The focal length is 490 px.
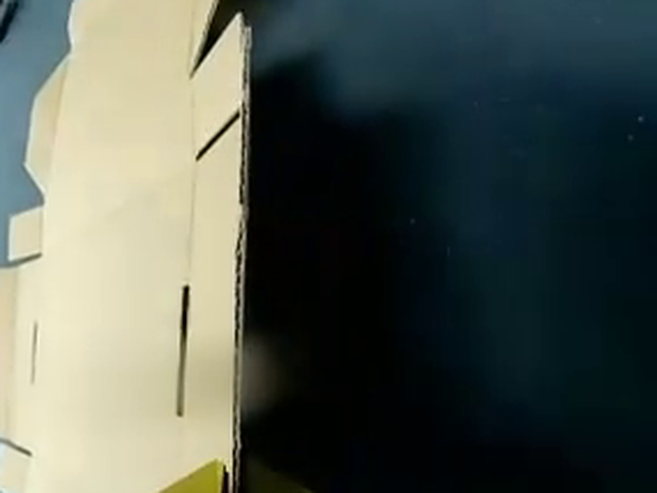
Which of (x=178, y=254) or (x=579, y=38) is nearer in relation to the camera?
(x=579, y=38)

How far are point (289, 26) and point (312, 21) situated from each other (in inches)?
0.49

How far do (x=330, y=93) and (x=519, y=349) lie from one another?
10.9 centimetres

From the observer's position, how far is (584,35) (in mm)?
122

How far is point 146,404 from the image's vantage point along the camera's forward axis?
176mm

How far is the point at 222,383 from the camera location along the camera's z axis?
125 mm

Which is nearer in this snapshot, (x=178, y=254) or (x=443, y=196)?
(x=443, y=196)

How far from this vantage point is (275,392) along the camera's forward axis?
16.3 centimetres

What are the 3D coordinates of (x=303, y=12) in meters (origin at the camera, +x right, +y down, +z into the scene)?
(-0.007, -0.099, 0.189)

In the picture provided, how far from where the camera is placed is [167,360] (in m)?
0.171

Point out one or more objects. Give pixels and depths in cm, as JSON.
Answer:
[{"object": "box", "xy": [121, 247], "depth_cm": 20.7}]

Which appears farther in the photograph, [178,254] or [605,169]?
[178,254]

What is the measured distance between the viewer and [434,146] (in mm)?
146

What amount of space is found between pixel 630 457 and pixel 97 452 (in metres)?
0.213

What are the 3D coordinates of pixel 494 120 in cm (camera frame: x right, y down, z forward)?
(5.0, -3.8, 13.7)

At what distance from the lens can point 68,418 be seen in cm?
21.6

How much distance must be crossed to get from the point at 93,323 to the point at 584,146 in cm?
21.6

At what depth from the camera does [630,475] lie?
96 millimetres
